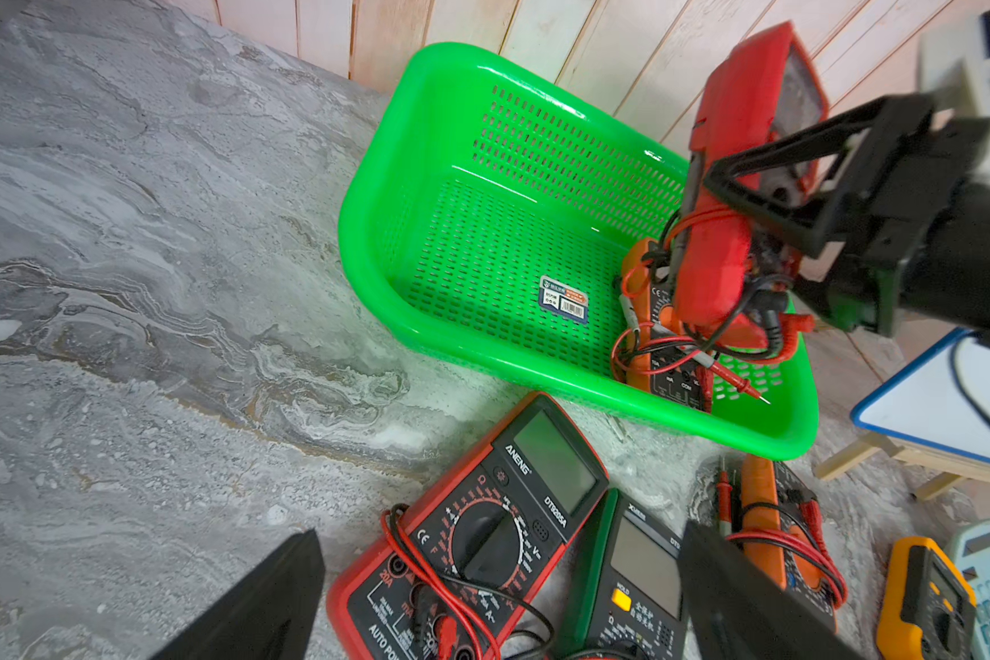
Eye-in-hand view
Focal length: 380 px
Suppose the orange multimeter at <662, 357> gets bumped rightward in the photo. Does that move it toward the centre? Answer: no
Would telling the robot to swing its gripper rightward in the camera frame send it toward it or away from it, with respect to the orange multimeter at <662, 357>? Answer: toward it
